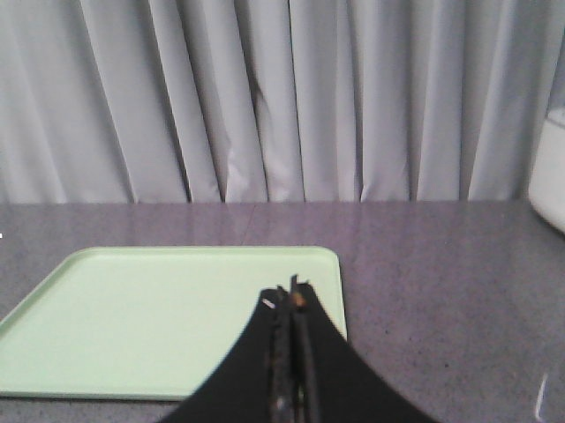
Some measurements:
farther object (the point at column 505, row 144 | the point at column 210, row 327) = point at column 505, row 144
depth to the point at column 336, row 223 (inches) = 28
the point at column 212, row 300 or the point at column 83, row 128 farther away = point at column 83, row 128
the point at column 50, row 308 camera range (inches) = 21
